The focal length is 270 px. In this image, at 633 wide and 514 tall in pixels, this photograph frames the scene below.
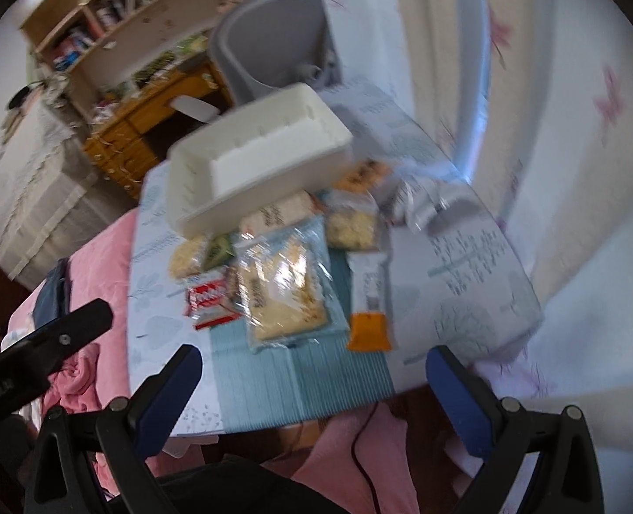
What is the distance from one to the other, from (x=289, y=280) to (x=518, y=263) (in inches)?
12.65

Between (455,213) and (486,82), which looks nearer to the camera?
(486,82)

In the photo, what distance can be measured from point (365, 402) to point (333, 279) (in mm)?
165

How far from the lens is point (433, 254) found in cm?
34.2

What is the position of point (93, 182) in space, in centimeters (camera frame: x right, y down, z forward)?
(-129.9, -45.7, 112.0)

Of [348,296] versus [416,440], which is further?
[416,440]

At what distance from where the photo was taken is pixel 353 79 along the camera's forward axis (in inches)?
23.43

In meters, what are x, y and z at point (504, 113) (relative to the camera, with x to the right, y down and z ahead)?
(0.208, -0.161, 0.212)

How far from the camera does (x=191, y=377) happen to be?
0.102 m

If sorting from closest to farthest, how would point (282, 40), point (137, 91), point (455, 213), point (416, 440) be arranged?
point (455, 213)
point (282, 40)
point (416, 440)
point (137, 91)

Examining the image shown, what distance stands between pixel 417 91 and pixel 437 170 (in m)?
0.142

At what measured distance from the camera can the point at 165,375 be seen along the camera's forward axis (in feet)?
0.284

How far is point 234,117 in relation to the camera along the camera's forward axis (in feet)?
1.570

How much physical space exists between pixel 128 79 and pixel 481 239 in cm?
199.4

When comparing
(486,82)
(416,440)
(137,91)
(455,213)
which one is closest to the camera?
(486,82)

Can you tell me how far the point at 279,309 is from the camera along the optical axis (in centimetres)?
32.4

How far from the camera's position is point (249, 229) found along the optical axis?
392 millimetres

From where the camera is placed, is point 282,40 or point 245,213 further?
point 282,40

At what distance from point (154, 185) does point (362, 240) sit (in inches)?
22.42

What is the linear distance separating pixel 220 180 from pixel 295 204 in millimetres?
219

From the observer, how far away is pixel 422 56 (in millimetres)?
289

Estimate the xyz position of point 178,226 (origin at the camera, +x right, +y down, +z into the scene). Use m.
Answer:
(-0.205, -0.047, 0.362)

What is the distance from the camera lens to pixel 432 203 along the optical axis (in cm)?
30.7
